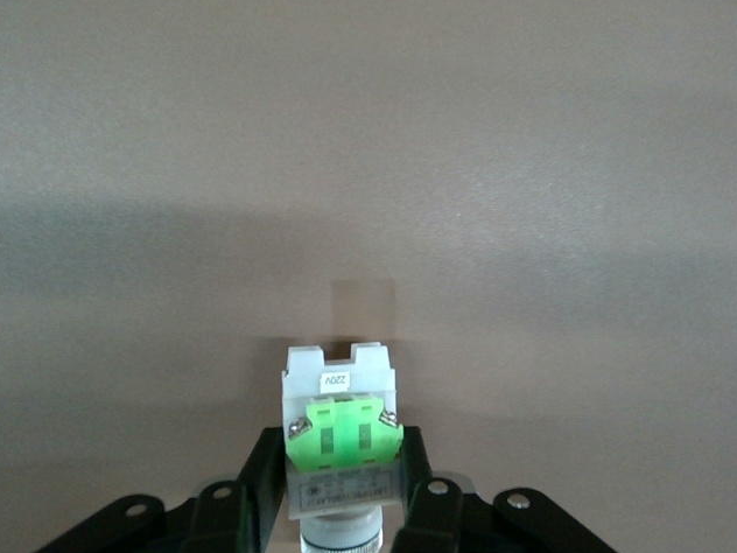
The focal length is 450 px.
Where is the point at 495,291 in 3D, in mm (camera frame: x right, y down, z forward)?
(48, 6, 171)

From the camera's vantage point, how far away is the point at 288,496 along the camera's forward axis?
0.453ft

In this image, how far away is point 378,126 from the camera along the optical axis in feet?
0.53

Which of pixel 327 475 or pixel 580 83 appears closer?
pixel 327 475

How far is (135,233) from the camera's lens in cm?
15.6

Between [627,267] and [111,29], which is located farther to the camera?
[627,267]

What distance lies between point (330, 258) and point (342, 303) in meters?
0.02

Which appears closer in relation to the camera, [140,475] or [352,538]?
[352,538]

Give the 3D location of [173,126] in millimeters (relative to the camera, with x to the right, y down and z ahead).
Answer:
(-66, -51, 154)

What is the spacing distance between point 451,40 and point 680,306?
0.448 feet

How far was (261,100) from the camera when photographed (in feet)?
0.51

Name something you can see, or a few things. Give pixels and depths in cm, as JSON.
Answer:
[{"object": "red button", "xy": [341, 422], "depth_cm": 14.2}]

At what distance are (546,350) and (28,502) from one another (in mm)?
201

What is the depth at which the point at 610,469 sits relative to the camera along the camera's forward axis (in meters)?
0.18

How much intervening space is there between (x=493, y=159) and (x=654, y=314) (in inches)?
3.57

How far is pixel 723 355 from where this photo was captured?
18.3cm

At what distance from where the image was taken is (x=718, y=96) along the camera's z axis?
0.17m

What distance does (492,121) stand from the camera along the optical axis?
0.16 metres
